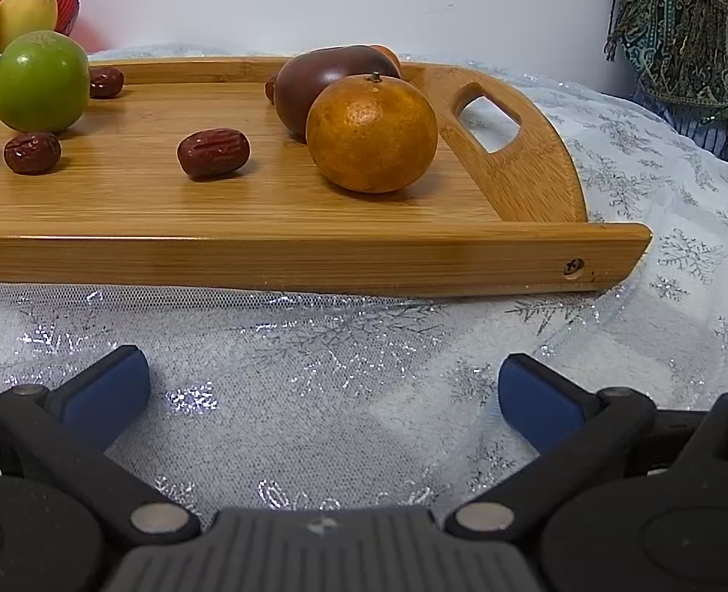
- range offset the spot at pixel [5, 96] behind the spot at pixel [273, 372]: 69 mm.
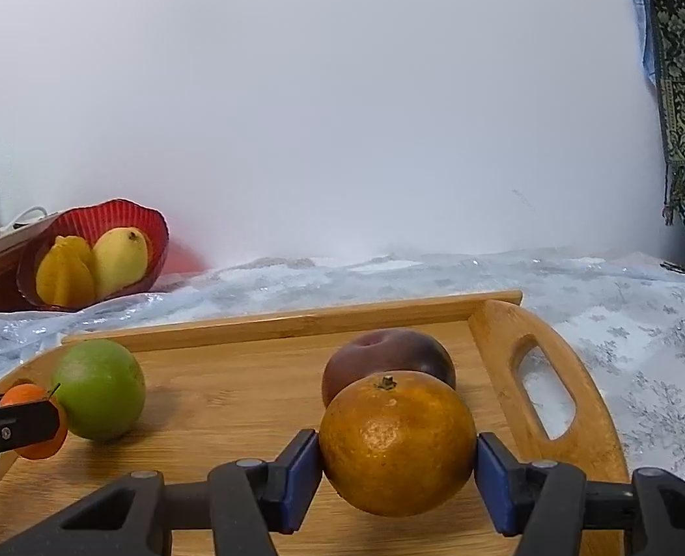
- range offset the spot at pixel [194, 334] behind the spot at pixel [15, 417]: 195 mm.
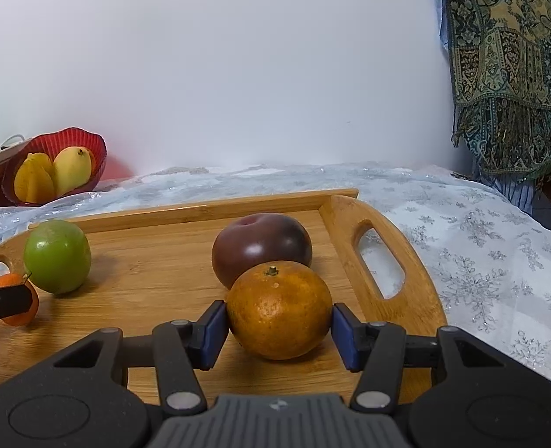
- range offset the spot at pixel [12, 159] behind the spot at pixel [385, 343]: 396 mm.
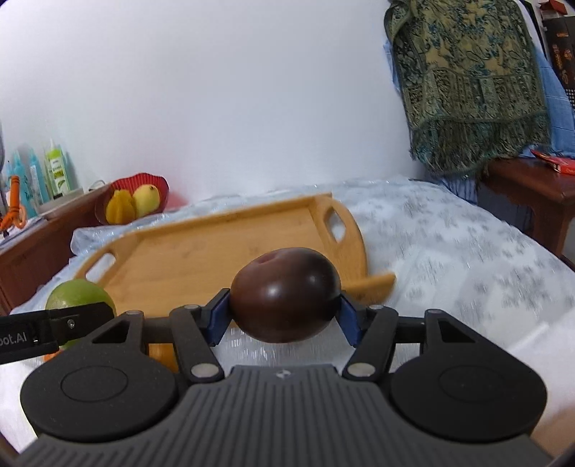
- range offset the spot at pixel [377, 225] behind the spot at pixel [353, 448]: 322 mm.
